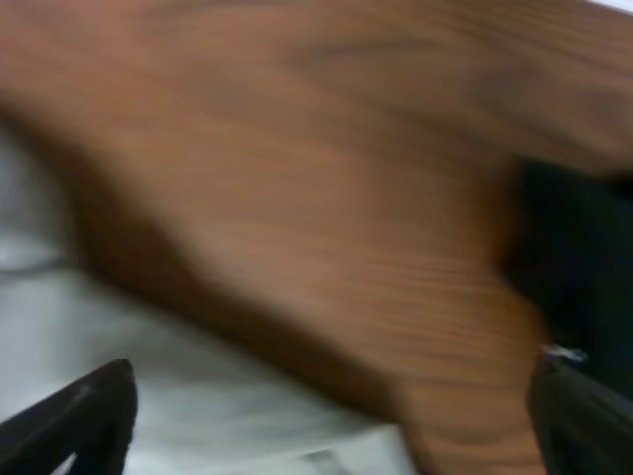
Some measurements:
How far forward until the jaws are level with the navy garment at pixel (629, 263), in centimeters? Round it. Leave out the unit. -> 21
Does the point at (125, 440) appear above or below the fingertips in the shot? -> below
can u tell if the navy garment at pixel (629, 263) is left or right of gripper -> right
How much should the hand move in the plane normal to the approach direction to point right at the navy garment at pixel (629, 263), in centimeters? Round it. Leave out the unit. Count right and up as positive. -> 22, -8
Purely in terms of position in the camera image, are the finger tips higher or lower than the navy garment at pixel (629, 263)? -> lower
